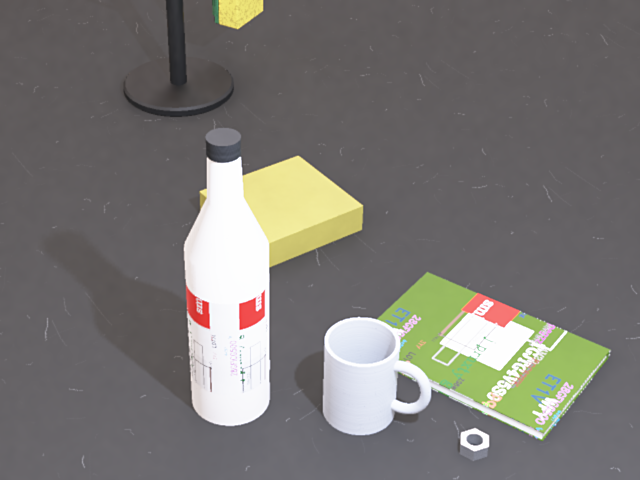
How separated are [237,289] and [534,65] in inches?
33.73

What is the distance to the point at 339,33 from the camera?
188.3 centimetres

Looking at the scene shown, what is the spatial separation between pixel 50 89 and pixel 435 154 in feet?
1.783

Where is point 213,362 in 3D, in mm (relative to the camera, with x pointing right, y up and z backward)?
(-99, -114, -1158)

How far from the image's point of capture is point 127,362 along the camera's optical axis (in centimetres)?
127.3

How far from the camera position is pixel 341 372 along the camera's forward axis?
1157mm

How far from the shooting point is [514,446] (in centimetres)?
118.8

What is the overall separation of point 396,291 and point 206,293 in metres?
0.323

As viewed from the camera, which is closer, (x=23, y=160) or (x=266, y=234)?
(x=266, y=234)

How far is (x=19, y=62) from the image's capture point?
178.8cm

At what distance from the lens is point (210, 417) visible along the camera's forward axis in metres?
1.203

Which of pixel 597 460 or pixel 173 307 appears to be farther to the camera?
pixel 173 307

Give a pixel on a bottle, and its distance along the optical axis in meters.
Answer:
(227,294), 1.109 meters

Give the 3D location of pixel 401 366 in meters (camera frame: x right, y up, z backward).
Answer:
(0.076, -0.118, -1.164)

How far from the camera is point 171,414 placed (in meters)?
1.214

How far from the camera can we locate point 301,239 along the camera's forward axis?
141.6 centimetres

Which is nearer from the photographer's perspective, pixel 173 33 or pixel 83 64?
pixel 173 33

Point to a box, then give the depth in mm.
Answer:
(297, 208), 1441 mm

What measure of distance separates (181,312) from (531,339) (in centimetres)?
37.2
